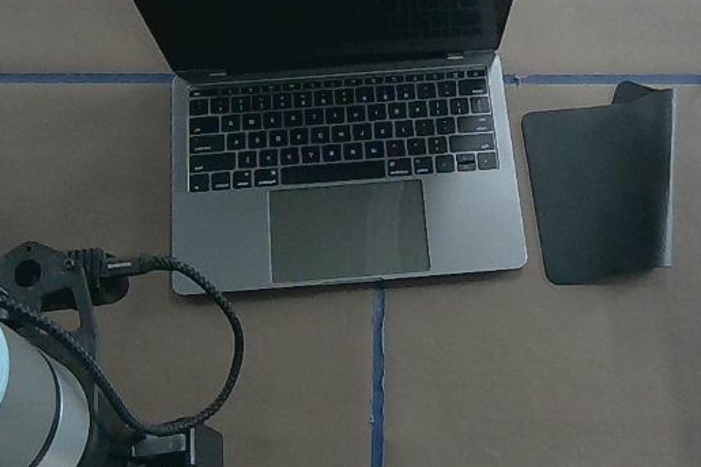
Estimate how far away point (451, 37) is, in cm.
89.9
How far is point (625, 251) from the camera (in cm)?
82.7
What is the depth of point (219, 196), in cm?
85.2
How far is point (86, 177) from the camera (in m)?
0.860
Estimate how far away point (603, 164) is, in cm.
86.3
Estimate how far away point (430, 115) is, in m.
0.871
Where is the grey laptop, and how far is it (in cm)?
(375, 82), 88.9 cm
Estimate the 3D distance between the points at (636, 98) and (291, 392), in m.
0.412
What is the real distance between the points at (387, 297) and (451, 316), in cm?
5.7
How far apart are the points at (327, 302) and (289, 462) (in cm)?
13.6
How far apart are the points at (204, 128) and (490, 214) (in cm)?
27.0
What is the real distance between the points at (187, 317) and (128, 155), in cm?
16.2
